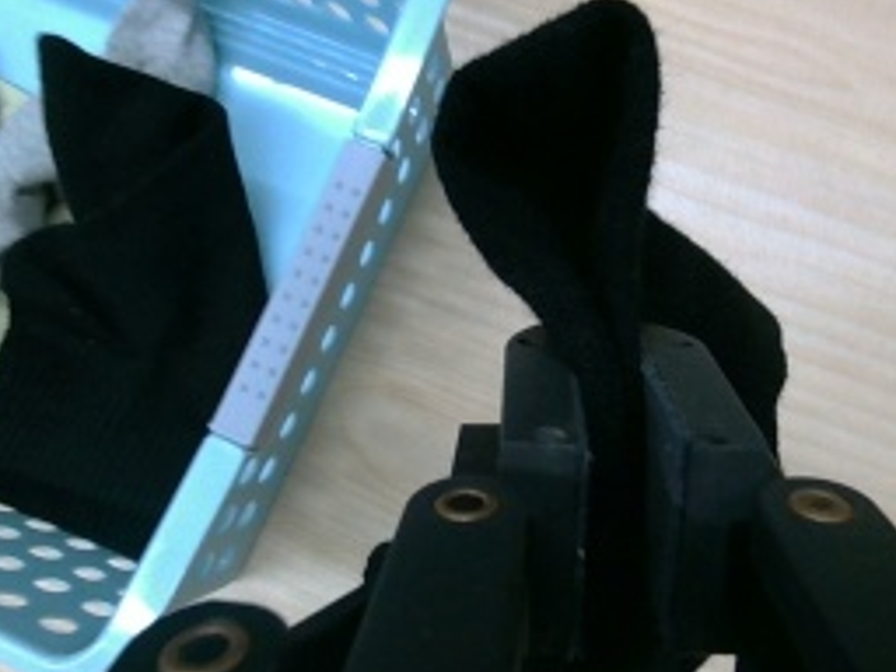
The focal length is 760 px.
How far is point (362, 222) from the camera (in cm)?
18.9
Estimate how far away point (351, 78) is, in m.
0.28
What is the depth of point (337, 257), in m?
0.18
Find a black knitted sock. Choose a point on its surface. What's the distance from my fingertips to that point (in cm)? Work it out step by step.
Where the fingertips would meet: at (590, 383), depth ≈ 11.2 cm
Black knitted sock: at (131, 285), depth ≈ 23.6 cm
Forward = object depth - fingertip depth = 23.6 - 11.2 = 12.4 cm
Right of the fingertips ≈ -13.3 cm
Down from the fingertips ≈ -2.3 cm
Total distance = √(forward² + right² + down²) = √(12.4² + (-13.3)² + (-2.3)²) = 18.3 cm
